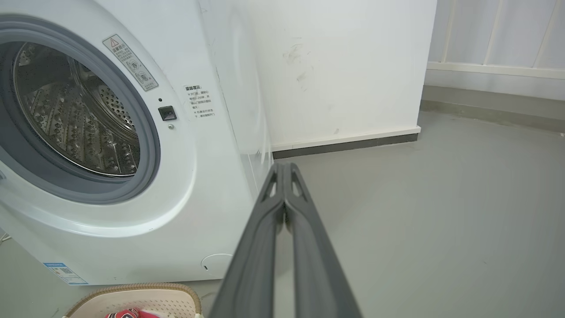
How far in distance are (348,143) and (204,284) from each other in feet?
2.648

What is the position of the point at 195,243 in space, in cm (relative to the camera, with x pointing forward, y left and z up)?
(48.7, 19.5, -19.4)

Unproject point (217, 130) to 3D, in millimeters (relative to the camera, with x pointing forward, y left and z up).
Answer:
(340, 101, 43)

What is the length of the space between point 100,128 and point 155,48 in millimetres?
487

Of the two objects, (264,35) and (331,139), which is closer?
(264,35)

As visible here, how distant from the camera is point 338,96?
0.933 m

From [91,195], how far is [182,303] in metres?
0.299

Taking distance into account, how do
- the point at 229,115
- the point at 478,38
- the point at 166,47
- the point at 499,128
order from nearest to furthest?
the point at 166,47, the point at 229,115, the point at 499,128, the point at 478,38

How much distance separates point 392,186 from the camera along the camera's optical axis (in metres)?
0.800

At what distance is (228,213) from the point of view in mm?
439

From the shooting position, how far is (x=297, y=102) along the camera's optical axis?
0.949 metres

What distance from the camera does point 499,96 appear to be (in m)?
1.152

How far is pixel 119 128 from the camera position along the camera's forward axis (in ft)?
1.971

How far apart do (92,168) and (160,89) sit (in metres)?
0.371

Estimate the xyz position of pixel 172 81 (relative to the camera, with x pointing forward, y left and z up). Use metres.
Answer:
(0.299, 0.152, 0.106)

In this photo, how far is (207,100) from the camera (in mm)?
315

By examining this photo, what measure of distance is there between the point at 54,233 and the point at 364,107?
108.5cm

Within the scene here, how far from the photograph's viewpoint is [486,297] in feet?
1.492

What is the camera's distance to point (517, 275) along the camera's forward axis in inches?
18.81

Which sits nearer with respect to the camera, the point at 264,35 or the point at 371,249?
the point at 371,249

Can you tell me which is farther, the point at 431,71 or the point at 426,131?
the point at 431,71

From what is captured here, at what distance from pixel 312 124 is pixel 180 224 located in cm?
71.3

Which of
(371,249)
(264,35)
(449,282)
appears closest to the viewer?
(449,282)
